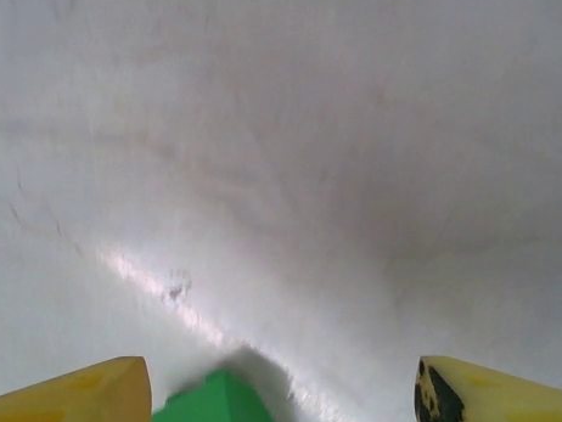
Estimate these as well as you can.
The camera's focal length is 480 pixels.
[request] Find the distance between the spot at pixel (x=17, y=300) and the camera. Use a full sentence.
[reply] From the viewpoint of this photo, the spot at pixel (x=17, y=300) is 6.9 inches away.
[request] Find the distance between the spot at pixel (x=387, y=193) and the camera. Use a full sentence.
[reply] From the viewpoint of this photo, the spot at pixel (x=387, y=193) is 5.7 inches away.
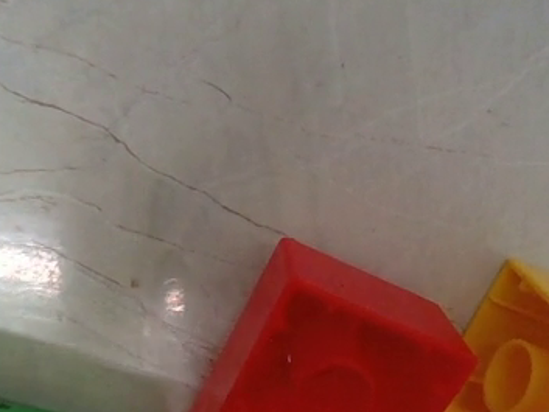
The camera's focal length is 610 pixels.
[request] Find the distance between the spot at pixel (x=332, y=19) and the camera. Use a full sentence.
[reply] From the viewpoint of this photo, the spot at pixel (x=332, y=19) is 3.9 inches away.
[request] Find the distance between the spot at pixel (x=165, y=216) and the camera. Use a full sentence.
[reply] From the viewpoint of this photo, the spot at pixel (x=165, y=216) is 4.2 inches away.
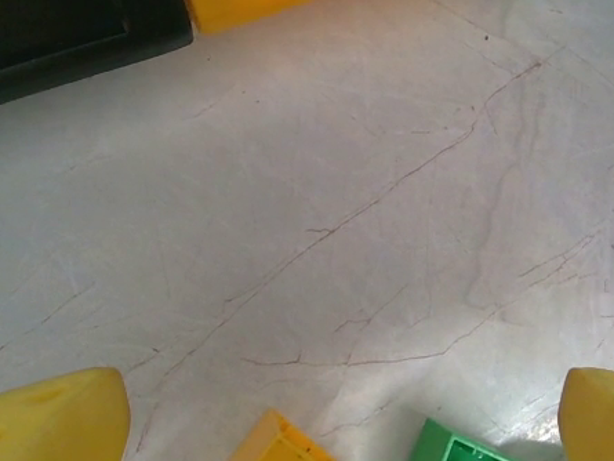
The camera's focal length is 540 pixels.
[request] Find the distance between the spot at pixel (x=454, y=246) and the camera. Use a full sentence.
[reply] From the viewpoint of this photo, the spot at pixel (x=454, y=246) is 6.8 inches away.
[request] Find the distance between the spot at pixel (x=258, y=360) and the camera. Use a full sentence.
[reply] From the viewpoint of this photo, the spot at pixel (x=258, y=360) is 6.3 inches away.
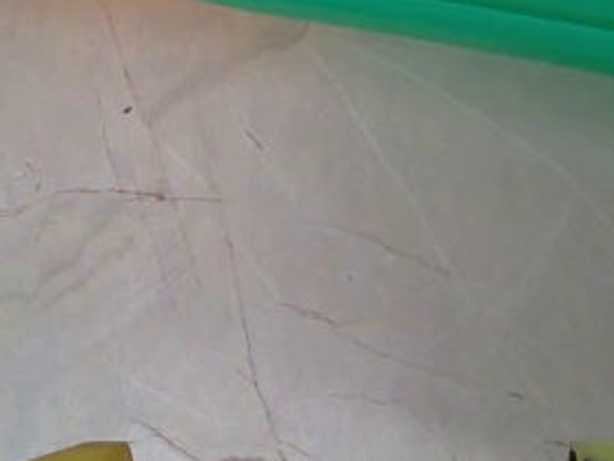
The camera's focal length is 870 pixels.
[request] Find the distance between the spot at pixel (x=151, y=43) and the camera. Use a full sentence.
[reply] From the viewpoint of this photo, the spot at pixel (x=151, y=43) is 7.3 inches away.
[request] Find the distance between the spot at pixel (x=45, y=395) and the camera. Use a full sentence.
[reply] From the viewpoint of this photo, the spot at pixel (x=45, y=395) is 7.3 inches away.
